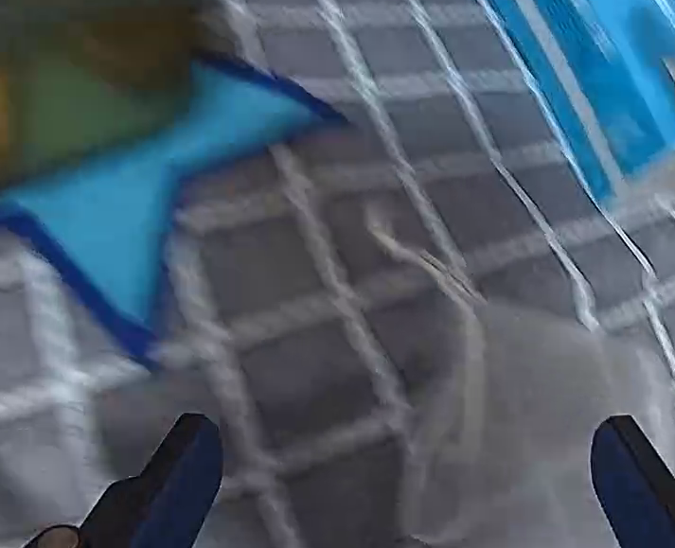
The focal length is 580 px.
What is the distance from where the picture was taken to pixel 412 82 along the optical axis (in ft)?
0.734

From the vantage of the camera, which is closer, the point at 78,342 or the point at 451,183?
the point at 78,342

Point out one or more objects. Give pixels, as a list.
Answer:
- sheer mesh pouch (511, 408)

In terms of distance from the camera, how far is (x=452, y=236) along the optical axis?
0.198m

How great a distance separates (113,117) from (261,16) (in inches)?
3.33

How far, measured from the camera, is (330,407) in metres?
0.164

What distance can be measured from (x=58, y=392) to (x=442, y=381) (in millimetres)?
114

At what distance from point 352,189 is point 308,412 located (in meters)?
0.076

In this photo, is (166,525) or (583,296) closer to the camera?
(166,525)

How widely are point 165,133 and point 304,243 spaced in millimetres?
60

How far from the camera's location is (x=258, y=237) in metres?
0.180

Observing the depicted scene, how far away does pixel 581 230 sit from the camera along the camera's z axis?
0.218 metres

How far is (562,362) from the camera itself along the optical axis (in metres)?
0.193

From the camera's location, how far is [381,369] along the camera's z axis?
17.3cm

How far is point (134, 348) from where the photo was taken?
15.5cm

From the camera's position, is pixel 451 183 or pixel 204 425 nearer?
pixel 204 425

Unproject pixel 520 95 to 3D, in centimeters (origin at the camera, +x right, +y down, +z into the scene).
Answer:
(8.1, -8.1, 24.3)

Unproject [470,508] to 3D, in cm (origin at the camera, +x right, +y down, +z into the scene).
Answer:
(4.0, 7.2, 16.5)
